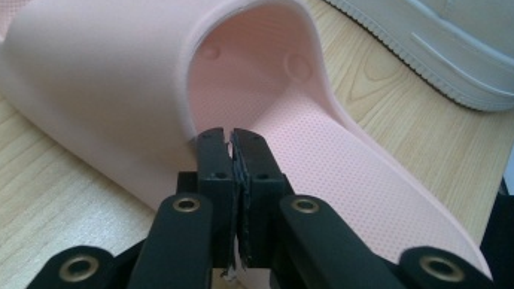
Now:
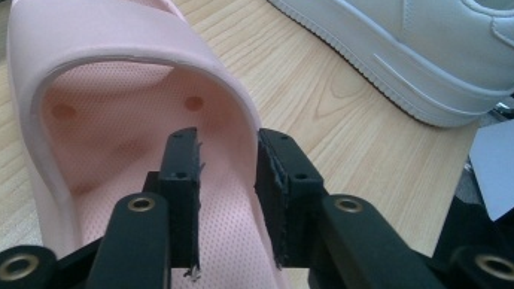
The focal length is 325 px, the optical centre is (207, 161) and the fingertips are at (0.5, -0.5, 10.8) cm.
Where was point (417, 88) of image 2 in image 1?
[460, 69]
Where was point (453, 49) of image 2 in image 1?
[505, 24]
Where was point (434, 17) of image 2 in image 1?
out of view
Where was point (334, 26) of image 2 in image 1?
[368, 4]
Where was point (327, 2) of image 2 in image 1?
out of view
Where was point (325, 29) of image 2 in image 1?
[358, 8]
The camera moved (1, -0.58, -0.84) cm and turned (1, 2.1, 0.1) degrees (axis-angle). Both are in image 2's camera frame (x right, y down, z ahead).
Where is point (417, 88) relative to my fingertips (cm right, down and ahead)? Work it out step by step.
Same point in image 1: (460, 69)
Lens distortion: small
Corrected for the turn = (460, 69) rotated by (-1, -2.1, -0.1) degrees = (440, 77)
Disparity in x = 440 - 417 = 23 px
Pixels from centre = 440 - 207 = 233 px
Depth = (focal length · move right - pixels from centre · move ahead) / disparity = (325 · 1 - 233 · (-0.84)) / 23 = (325 - (-195.72)) / 23 = 520.72 / 23 = 22.6 cm
Right of the camera ≈ 14.8 cm
Down from the camera ≈ -5.1 cm
Offset = (right, down, depth) - fingertips = (14.8, -5.1, 22.6) - (0.5, -0.5, 10.8) = (14.3, -4.6, 11.8) cm
Between the fingers? no
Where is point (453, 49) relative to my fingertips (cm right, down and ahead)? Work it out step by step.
Same point in image 1: (505, 24)
Lens distortion: small
Corrected for the turn = (505, 24) rotated by (-1, -2.1, -0.1) degrees = (482, 34)
Disparity in x = 482 - 453 = 29 px
Pixels from centre = 482 - 207 = 275 px
Depth = (focal length · move right - pixels from centre · move ahead) / disparity = (325 · 1 - 275 · (-0.84)) / 29 = (325 - (-231)) / 29 = 556 / 29 = 19.2 cm
Right of the camera ≈ 14.8 cm
Down from the camera ≈ -6.7 cm
Offset = (right, down, depth) - fingertips = (14.8, -6.7, 19.2) - (0.5, -0.5, 10.8) = (14.3, -6.2, 8.4) cm
Between the fingers? no
